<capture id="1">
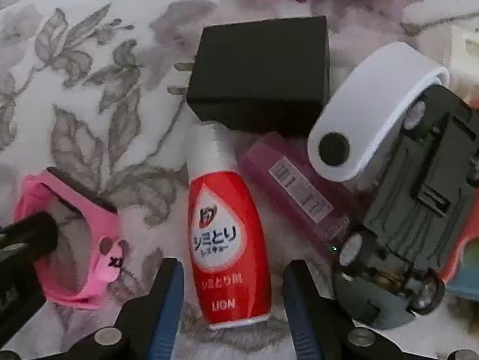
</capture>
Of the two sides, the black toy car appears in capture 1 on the right.
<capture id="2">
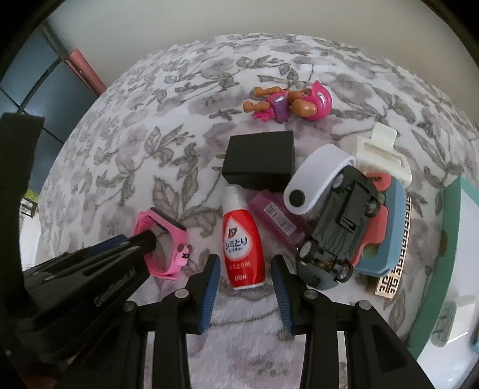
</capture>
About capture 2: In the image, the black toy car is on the right.
